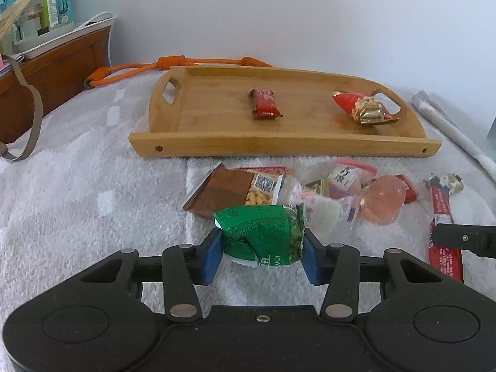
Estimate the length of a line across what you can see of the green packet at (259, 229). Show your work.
Real size ≈ 3.3 cm
Edge pixels: (258, 206), (261, 264)
Size in the image = √((261 - 258)² + (264 - 206)²) = 58 px
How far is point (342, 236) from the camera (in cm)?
19.3
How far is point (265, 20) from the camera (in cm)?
50.9
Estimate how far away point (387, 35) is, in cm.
46.5
